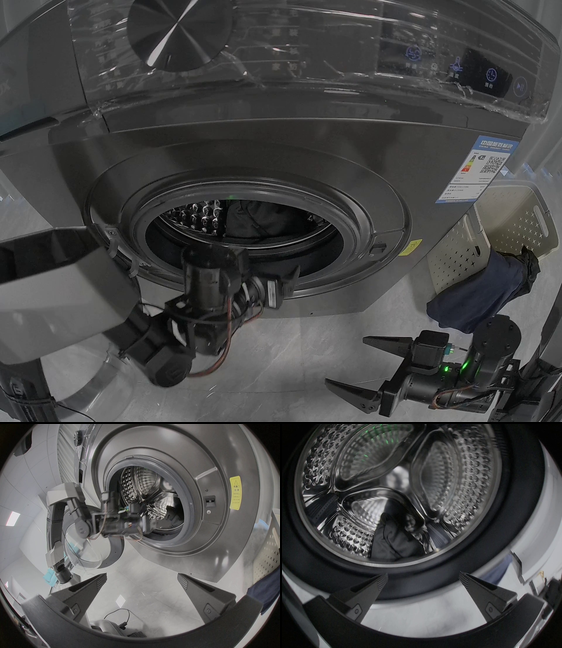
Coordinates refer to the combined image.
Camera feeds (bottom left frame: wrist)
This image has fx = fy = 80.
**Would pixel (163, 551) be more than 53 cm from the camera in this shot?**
no

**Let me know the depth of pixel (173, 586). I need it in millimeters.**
It's roughly 405 mm from the lens.

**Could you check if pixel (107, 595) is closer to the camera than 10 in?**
no

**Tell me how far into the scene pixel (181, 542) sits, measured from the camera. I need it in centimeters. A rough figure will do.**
I'd estimate 22 cm.

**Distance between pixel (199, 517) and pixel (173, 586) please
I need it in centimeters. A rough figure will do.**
Estimated: 46 cm.

